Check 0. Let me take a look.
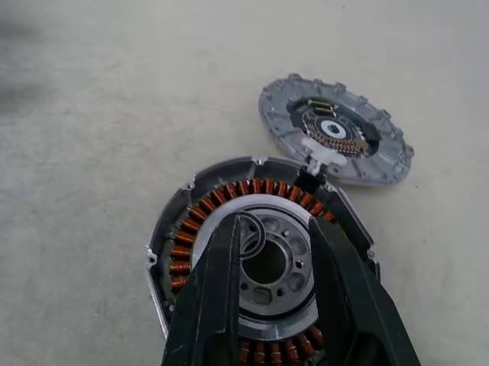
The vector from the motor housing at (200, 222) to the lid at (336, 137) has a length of 3.1 inches.
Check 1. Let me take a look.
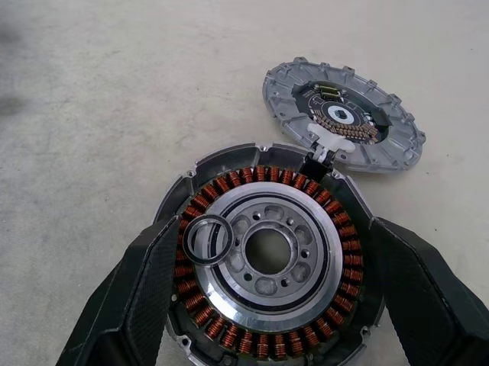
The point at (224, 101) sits 6.5 inches from the camera.
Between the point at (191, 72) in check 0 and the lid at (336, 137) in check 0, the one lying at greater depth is the point at (191, 72) in check 0.
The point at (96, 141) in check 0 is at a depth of 5.7 inches.
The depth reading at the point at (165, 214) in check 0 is 4.1 inches.
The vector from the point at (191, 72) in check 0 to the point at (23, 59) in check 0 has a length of 3.7 inches.
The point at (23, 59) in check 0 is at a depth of 6.6 inches.
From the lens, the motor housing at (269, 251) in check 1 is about 4.2 inches away.
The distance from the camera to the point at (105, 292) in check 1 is 2.6 inches.
